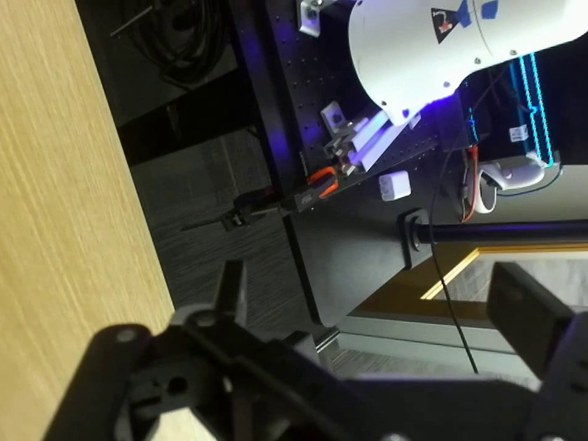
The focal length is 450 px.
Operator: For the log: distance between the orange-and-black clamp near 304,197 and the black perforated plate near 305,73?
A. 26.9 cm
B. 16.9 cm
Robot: B.
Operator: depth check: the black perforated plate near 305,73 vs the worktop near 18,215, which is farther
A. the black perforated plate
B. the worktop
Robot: A.
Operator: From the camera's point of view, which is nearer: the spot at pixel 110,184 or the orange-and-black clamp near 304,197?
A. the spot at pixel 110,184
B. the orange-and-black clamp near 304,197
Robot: A.
